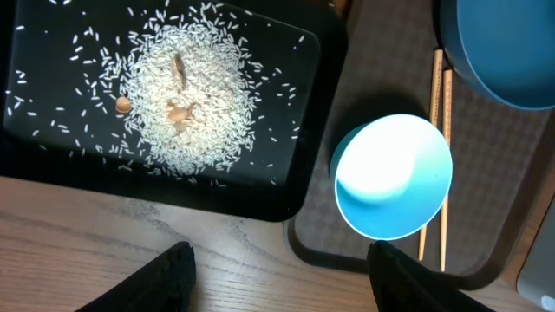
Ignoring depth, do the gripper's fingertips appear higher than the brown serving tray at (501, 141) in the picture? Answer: no
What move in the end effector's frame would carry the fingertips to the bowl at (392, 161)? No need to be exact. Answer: right by 122 millimeters, down by 66 millimeters, forward by 199 millimeters
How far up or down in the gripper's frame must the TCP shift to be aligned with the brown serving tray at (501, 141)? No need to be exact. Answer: down by 58 millimeters
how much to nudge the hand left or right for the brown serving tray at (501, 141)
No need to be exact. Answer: right by 265 millimeters
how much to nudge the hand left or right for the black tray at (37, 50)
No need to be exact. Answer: left by 196 millimeters
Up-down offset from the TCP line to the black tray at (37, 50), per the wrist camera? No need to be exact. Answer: up by 50 millimeters
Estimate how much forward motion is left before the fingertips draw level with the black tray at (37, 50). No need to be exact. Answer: ~170 millimeters
